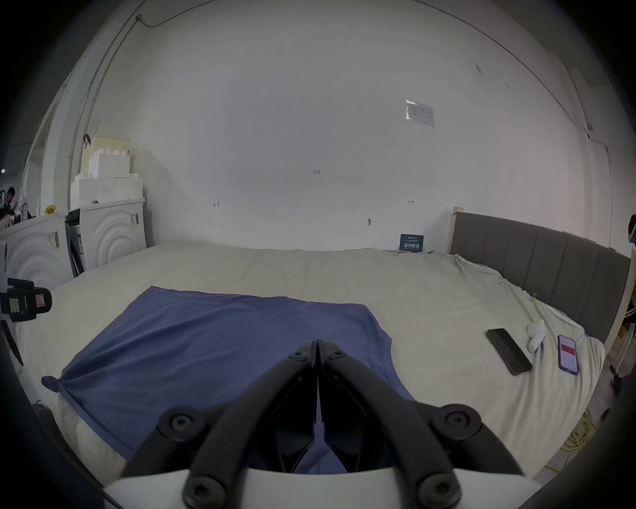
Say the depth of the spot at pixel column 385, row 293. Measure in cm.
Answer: It's 58.7 cm away.
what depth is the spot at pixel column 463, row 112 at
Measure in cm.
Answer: 93.9 cm or so.
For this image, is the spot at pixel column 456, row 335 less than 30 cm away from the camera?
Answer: Nope.
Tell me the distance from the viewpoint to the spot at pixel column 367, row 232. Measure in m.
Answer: It's about 1.187 m away.
